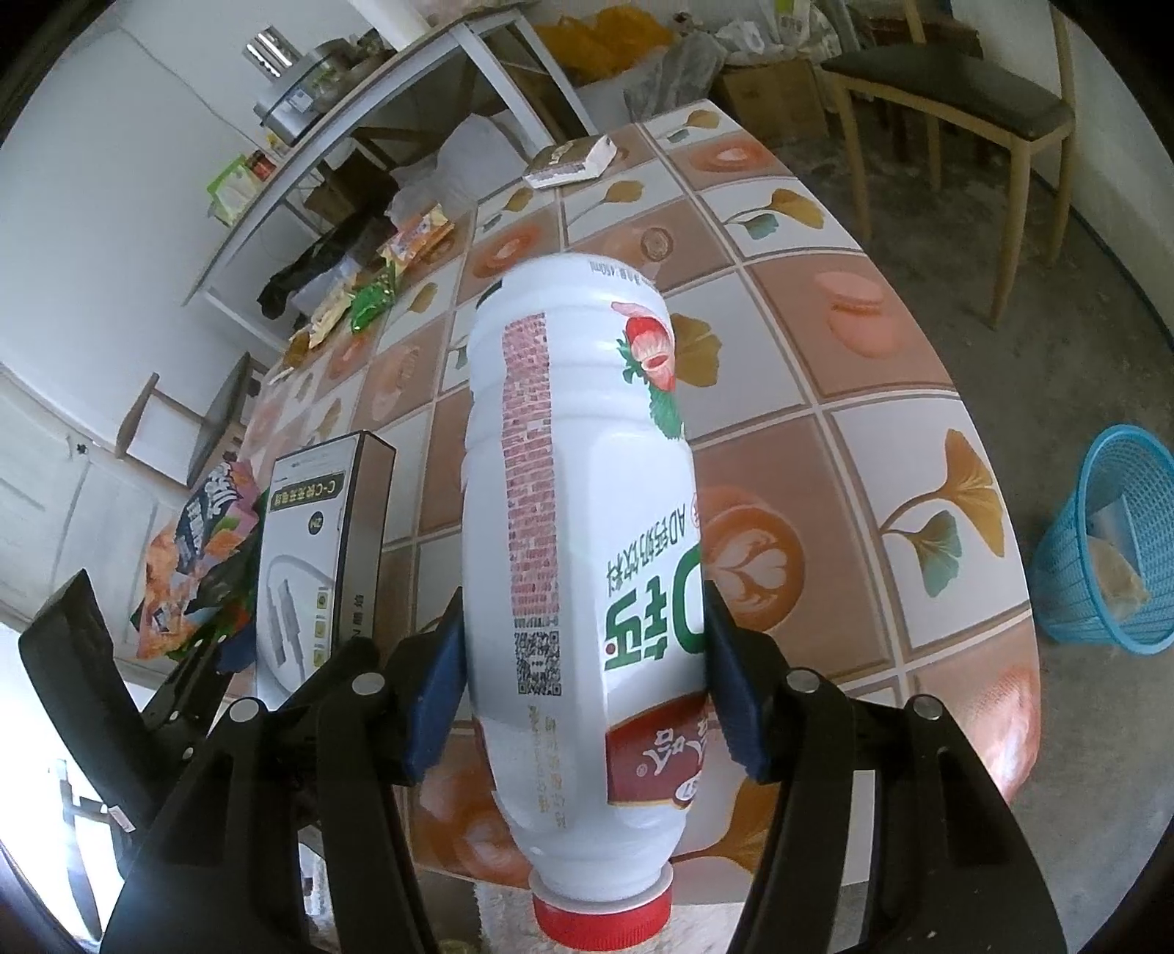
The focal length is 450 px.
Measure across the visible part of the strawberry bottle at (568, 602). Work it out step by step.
True size ≈ 5.8 cm
Edge pixels: (464, 607), (700, 596)
Size in the image = √((700 - 464)² + (607 - 596)²) = 236 px
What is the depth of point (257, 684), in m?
0.169
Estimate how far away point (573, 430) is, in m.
0.107
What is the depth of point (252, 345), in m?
1.222
